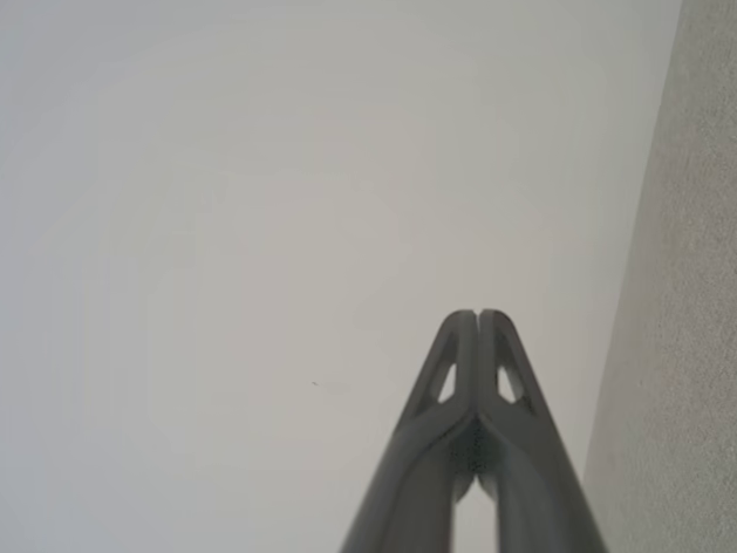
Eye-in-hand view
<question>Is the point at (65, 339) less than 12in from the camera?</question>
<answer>No.</answer>
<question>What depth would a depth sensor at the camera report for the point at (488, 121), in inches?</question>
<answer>19.9</answer>
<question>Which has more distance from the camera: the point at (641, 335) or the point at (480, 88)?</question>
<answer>point at (480, 88)</answer>
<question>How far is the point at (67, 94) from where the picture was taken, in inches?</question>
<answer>20.9</answer>
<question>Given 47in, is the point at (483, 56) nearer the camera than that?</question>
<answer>Yes.</answer>
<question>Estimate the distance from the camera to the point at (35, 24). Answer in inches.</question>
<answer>20.0</answer>
